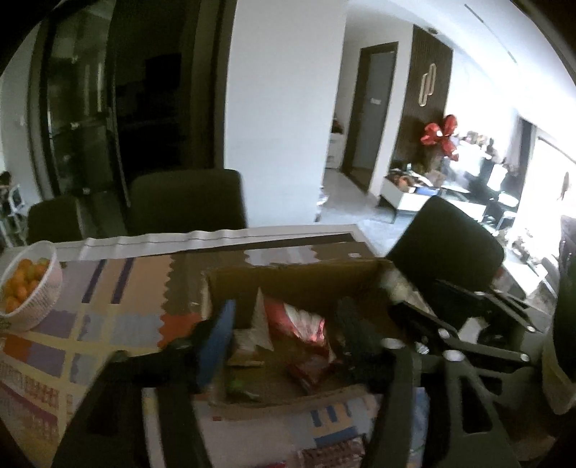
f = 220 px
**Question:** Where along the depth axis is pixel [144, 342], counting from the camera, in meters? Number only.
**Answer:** 0.288

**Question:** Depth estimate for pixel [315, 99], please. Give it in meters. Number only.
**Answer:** 1.036

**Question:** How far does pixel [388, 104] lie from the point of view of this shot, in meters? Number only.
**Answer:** 1.971

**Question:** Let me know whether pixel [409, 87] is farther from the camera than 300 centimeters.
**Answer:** No.

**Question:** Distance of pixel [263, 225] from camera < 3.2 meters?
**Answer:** Yes.

